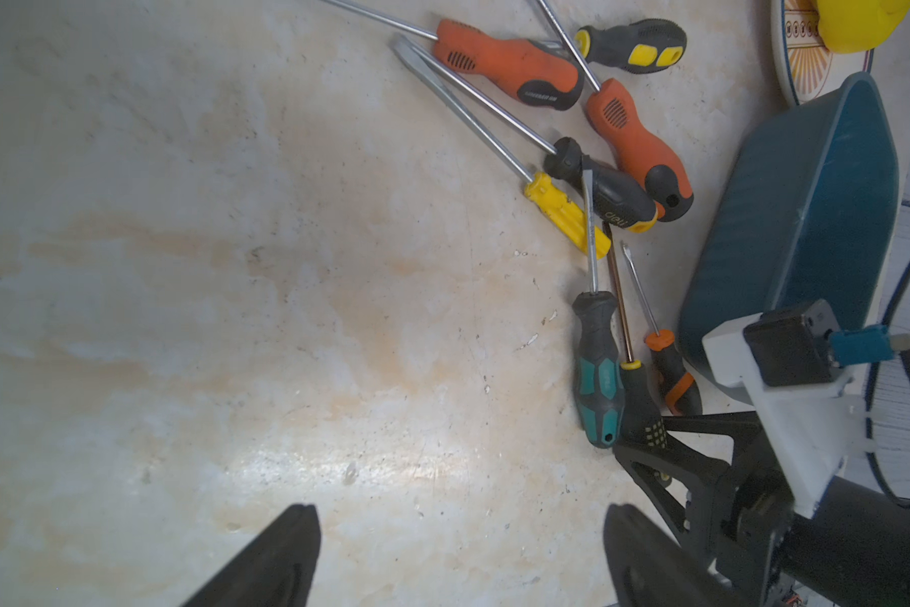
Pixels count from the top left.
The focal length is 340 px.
Query: How far sideways must you move the gripper to be aligned with the teal storage box near <781, 230>? Round it.
Result: Right by 23 cm
Query: is the small orange screwdriver near <650, 161> left of the jaws
Result: No
Query: Quick sanity check: is the teal screwdriver near <599, 395> closer than 20 cm to the end effector tips?
Result: Yes
Query: What depth does the camera see the teal storage box near <781, 230> at? Round it.
Result: 23 cm
Query: How far forward of the tool tip is the small orange screwdriver near <650, 161>, along the tool axis? Round it.
Result: 17 cm
